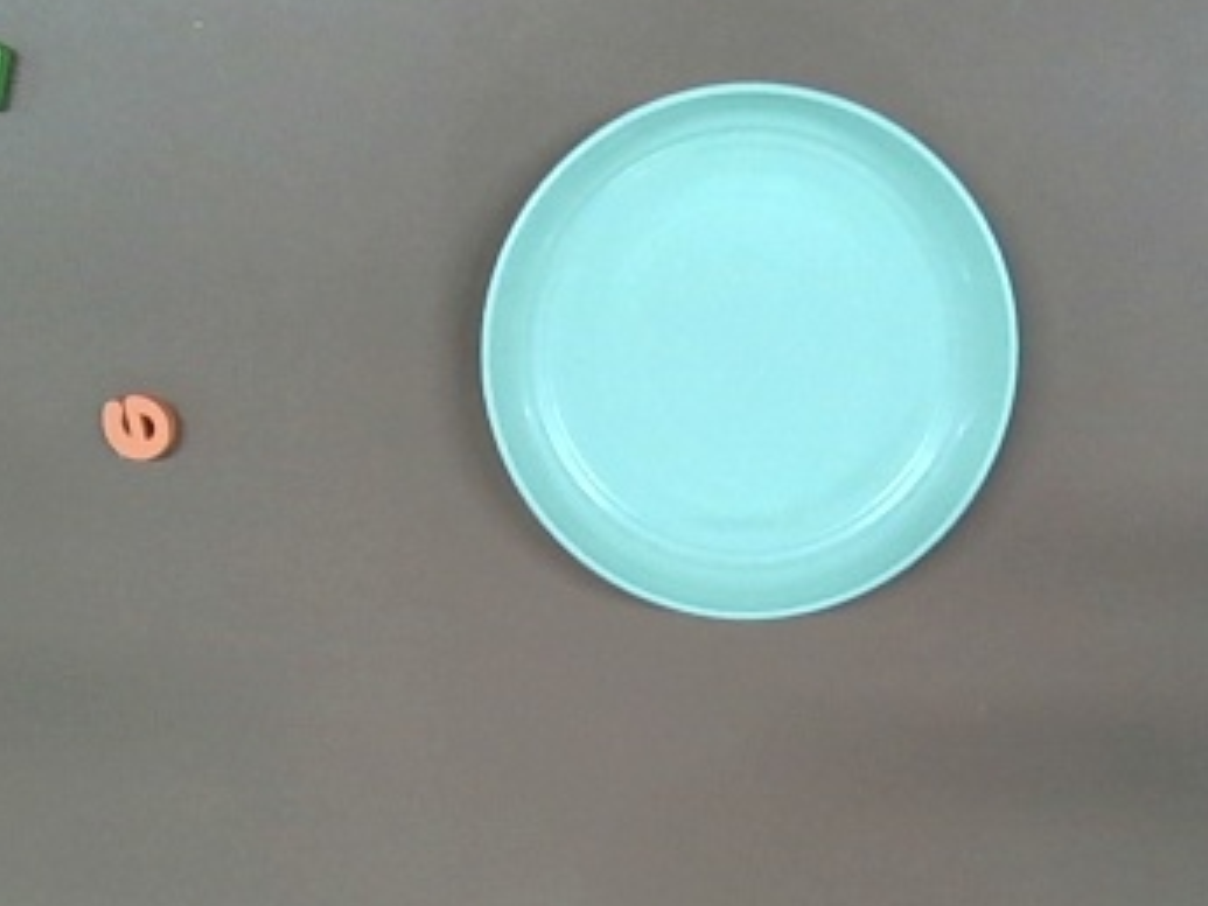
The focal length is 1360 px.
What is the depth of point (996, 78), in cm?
49.9
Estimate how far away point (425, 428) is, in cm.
53.3
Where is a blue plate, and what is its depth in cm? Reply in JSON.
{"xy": [751, 323], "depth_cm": 52.0}
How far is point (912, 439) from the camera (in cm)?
52.8
